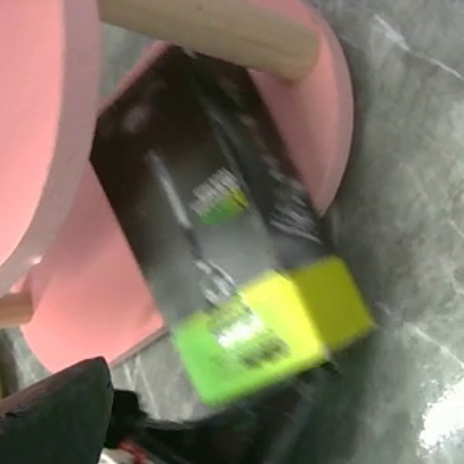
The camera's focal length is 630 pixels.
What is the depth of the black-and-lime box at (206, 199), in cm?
35.7
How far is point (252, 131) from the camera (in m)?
0.35
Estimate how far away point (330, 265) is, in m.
0.34
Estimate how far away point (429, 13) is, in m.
0.34
